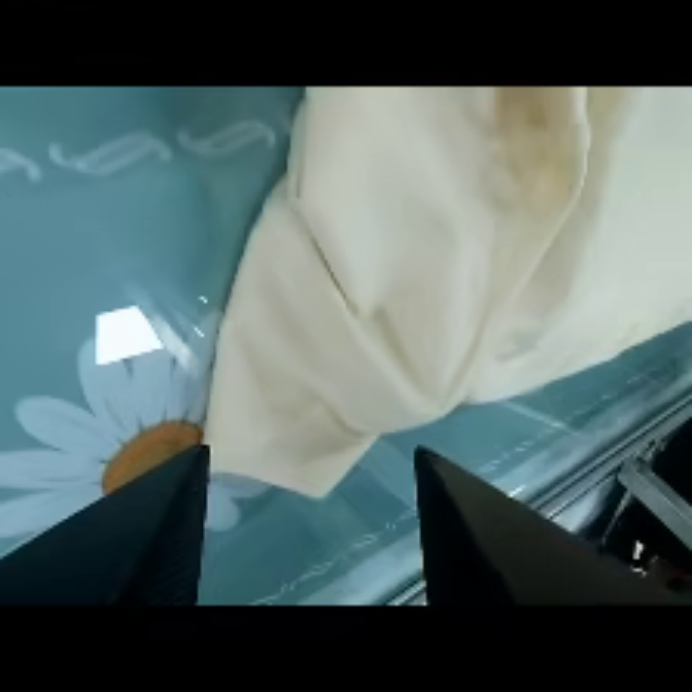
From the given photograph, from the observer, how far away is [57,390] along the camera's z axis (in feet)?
0.70

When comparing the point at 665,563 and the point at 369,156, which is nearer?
the point at 369,156

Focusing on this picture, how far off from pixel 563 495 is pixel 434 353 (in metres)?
0.27

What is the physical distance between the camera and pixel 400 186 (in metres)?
0.27

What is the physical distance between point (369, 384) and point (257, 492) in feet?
0.21

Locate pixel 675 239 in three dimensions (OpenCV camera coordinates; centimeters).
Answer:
(20.7, -7.0, 43.7)

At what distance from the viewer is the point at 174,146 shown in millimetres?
203

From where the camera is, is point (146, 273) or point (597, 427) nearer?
point (146, 273)

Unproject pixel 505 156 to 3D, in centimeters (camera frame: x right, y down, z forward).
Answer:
(7.4, -8.2, 29.9)

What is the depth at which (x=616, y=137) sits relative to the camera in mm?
345

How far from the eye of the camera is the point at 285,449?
0.30 m

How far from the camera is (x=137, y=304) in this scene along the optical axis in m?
0.22

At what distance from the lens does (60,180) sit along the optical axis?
187 millimetres

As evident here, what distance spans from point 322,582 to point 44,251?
241 mm

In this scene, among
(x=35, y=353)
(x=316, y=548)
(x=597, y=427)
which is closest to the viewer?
(x=35, y=353)

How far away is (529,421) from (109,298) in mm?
306

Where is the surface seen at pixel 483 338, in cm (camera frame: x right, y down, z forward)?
(7.5, -0.9, 34.5)

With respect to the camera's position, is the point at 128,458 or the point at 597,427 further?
the point at 597,427

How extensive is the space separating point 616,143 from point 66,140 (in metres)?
0.26

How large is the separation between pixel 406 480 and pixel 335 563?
0.06 metres

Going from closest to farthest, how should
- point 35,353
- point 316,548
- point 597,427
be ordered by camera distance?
point 35,353
point 316,548
point 597,427

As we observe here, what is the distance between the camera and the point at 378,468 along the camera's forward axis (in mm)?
358

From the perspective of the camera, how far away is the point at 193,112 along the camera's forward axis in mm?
202
